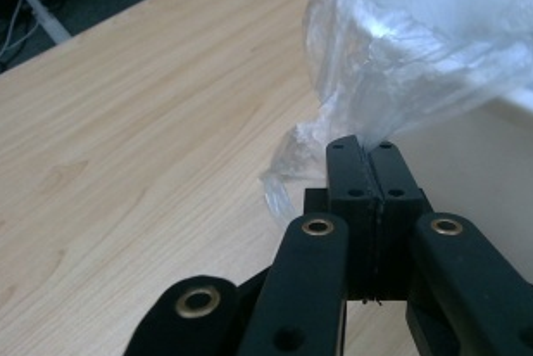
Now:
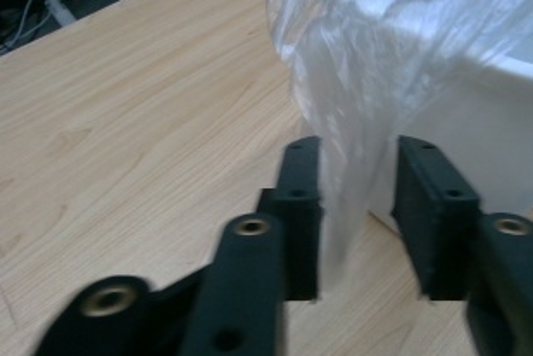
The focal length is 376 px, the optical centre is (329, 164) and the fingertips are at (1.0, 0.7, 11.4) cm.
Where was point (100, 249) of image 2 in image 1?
[104, 301]
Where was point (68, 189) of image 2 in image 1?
[65, 231]
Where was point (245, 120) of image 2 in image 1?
[255, 147]
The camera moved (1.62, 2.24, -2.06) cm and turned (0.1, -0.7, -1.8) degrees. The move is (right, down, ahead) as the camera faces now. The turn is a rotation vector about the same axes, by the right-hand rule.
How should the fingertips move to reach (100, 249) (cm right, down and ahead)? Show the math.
In image 1: (104, 301)
Lens distortion: small
Without the rotation = (104, 301) rotated by (-0.1, 0.7, 1.8) degrees = (106, 294)
Parallax in y = 294 - 249 = 45 px
Pixels from centre = 294 - 164 = 130 px
Depth = (focal length * move down - pixels from centre * move ahead) / parallax = (376 * 2.24 - 130 * (-2.06)) / 45 = (842.24 - (-267.8)) / 45 = 1110.04 / 45 = 24.7 cm
Right of the camera ~ -15.2 cm
Down from the camera ~ 5.6 cm
From the fingertips = (right, down, depth) - fingertips = (-15.2, 5.6, 24.7) - (1.0, 0.7, 11.4) = (-16.2, 4.9, 13.3) cm
Between the fingers? no
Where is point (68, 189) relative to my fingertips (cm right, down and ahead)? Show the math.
In image 1: (65, 231)
Lens distortion: small
Without the rotation = (65, 231) rotated by (-0.1, 0.7, 1.8) degrees = (70, 223)
Parallax in y = 223 - 189 = 34 px
Pixels from centre = 223 - 164 = 59 px
Depth = (focal length * move down - pixels from centre * move ahead) / parallax = (376 * 2.24 - 59 * (-2.06)) / 34 = (842.24 - (-121.54)) / 34 = 963.78 / 34 = 28.3 cm
Right of the camera ~ -19.9 cm
Down from the camera ~ 1.9 cm
From the fingertips = (right, down, depth) - fingertips = (-19.9, 1.9, 28.3) - (1.0, 0.7, 11.4) = (-20.9, 1.2, 16.9) cm
Between the fingers? no
